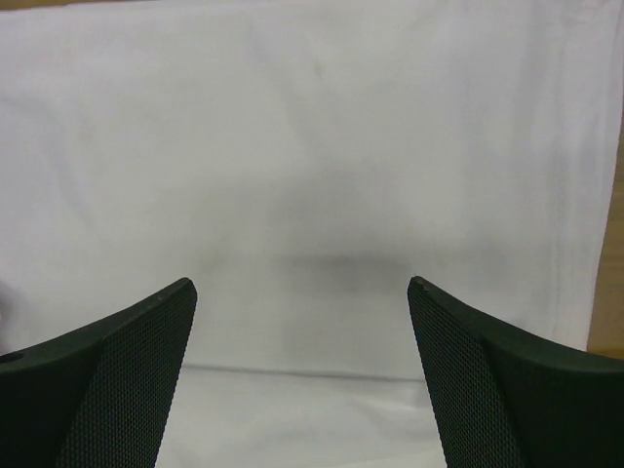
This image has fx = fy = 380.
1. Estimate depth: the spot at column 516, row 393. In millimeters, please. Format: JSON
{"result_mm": 70}
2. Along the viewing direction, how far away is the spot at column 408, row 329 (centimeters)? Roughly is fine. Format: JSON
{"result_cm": 21}
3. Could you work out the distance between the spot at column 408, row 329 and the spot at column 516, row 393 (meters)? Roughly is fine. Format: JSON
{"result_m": 0.14}
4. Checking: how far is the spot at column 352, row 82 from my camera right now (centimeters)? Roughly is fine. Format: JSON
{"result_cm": 20}
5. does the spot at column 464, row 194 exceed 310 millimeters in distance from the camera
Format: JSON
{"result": false}
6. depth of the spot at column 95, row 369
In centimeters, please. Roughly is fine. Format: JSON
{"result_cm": 8}
